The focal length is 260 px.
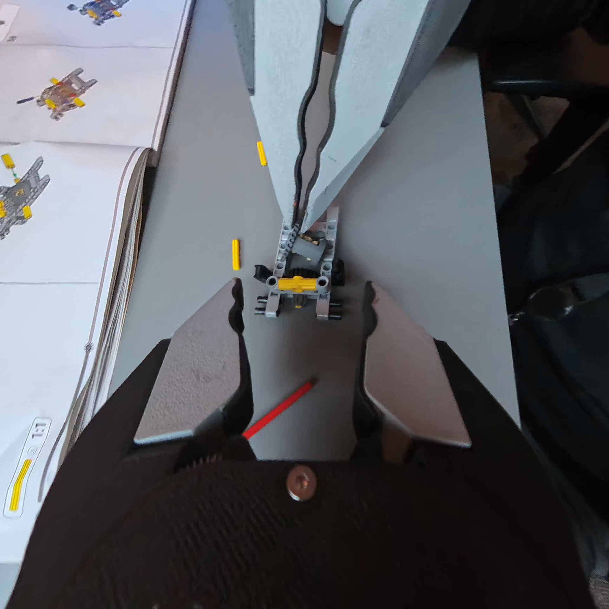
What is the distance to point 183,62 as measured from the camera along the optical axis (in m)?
0.248

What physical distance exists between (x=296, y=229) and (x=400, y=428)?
0.117 m

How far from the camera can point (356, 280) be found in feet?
0.599

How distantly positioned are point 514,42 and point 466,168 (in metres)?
0.214

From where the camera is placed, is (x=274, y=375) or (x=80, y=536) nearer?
(x=80, y=536)

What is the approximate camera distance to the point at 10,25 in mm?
253

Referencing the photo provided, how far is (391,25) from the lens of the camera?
0.093m

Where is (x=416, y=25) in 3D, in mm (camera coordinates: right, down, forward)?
(40, -101, 93)

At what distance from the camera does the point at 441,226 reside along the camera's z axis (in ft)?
0.647

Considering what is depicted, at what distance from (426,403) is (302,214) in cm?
11.5

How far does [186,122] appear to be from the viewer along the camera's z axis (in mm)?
225

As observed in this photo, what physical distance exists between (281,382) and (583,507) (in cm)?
31.7

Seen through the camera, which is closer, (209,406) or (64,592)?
(64,592)

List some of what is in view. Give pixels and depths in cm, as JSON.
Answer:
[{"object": "red axle", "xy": [281, 409], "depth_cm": 15.2}, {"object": "open instruction booklet", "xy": [65, 246], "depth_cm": 17.4}, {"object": "yellow connector", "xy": [295, 285], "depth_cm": 15.5}]

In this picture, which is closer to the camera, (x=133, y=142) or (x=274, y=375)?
(x=274, y=375)

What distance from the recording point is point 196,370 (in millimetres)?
78

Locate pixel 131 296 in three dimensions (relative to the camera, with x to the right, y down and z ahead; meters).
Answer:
(-0.120, -0.006, 0.176)

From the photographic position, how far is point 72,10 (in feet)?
0.859
